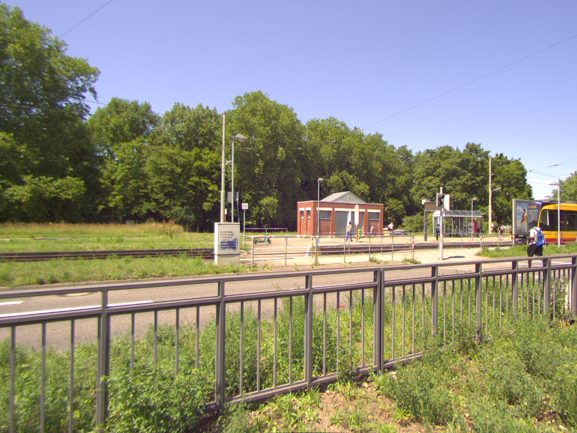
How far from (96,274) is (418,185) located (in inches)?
2322

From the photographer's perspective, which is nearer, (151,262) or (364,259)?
(151,262)

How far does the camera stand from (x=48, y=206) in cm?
3777

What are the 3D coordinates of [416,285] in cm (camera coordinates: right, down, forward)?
(322, 165, 873)

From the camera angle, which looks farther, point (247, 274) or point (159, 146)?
point (159, 146)

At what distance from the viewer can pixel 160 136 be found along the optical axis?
5880cm

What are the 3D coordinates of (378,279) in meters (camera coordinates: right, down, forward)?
(2.53, 1.70, 9.75)

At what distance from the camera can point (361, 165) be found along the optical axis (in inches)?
2811

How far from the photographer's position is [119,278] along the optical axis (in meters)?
9.60

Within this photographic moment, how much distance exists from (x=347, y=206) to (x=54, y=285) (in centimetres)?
2799

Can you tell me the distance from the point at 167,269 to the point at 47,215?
36.6 m

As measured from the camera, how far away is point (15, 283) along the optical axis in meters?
8.64

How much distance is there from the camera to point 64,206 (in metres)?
40.1

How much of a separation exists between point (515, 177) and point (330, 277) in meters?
68.4

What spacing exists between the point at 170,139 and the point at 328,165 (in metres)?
31.0

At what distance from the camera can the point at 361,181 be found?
6828 centimetres

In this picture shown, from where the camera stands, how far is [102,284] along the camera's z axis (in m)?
9.34

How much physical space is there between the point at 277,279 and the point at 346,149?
67.5 metres

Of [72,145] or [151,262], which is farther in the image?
[72,145]

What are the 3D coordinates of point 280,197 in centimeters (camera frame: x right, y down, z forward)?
(-134, -306, 6060)

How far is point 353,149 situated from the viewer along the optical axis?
69554mm

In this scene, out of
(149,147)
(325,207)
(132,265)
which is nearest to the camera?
(132,265)

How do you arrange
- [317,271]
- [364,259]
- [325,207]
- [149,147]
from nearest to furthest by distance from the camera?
[317,271] < [364,259] < [325,207] < [149,147]
